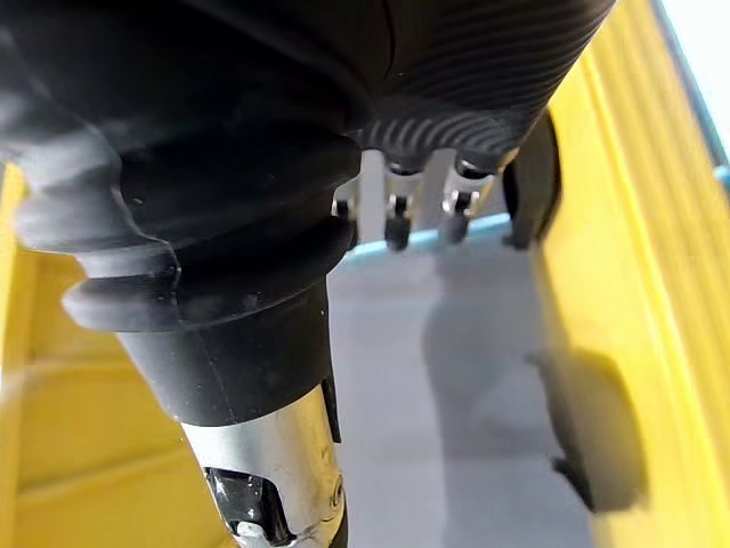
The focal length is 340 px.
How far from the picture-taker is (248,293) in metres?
0.06

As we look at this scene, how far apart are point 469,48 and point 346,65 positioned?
0.086ft

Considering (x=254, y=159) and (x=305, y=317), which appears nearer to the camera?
(x=254, y=159)

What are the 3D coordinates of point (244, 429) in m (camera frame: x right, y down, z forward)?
(-0.028, 0.035, 0.086)

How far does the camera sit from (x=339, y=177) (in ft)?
0.22

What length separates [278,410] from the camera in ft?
0.28

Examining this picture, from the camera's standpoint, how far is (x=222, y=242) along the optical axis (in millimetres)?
59

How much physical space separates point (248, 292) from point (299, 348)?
24mm

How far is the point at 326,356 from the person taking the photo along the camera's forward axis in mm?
91

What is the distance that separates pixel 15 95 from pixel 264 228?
0.117 feet

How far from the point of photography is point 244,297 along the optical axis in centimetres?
6.3

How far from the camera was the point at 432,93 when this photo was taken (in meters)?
0.08

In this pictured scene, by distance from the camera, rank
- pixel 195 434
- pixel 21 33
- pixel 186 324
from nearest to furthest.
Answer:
1. pixel 21 33
2. pixel 186 324
3. pixel 195 434

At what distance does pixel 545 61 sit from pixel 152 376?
10.8 centimetres

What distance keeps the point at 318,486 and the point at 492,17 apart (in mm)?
119

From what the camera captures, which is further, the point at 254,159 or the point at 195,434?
the point at 195,434

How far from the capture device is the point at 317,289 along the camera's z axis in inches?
3.12

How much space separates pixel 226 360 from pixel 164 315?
2.0 cm

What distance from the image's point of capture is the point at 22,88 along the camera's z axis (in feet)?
0.14

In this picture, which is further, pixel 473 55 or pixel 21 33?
pixel 473 55

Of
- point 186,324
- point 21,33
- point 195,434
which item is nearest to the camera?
point 21,33

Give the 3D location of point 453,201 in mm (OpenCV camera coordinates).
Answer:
(44, -39, 155)

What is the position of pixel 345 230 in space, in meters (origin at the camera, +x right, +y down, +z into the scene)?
(-0.002, -0.013, 0.079)
